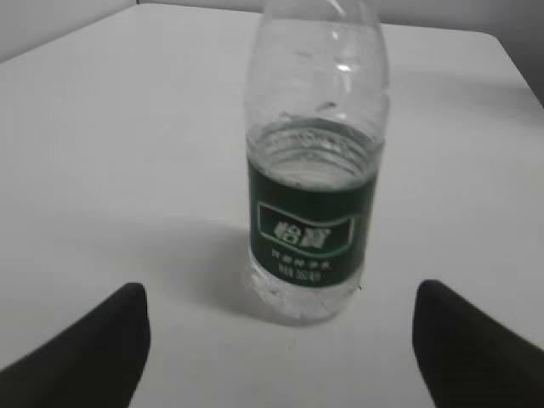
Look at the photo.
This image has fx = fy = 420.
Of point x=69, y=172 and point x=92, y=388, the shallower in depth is point x=92, y=388.
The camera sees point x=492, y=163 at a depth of 37.5 cm.
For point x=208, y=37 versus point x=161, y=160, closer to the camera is point x=161, y=160.
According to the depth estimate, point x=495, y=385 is 8.0 cm from the camera.
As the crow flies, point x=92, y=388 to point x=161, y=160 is 26.9 cm.
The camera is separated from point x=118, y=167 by 32.7 cm.
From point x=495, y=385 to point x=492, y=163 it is 33.8 cm.
